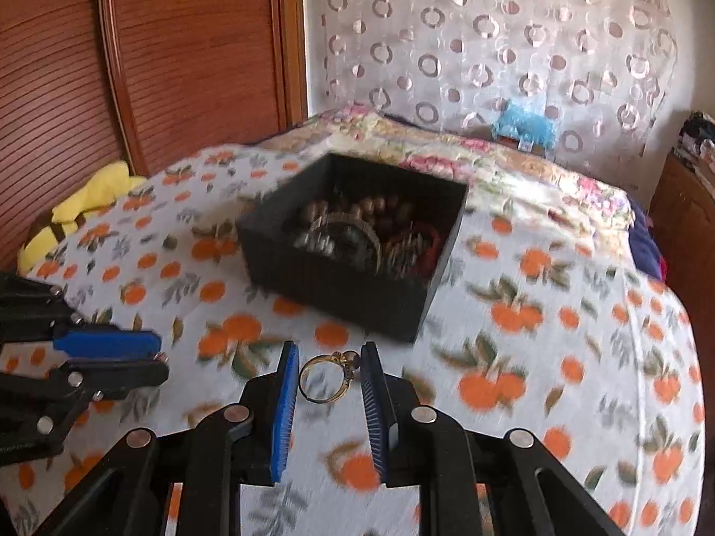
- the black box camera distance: 176 millimeters
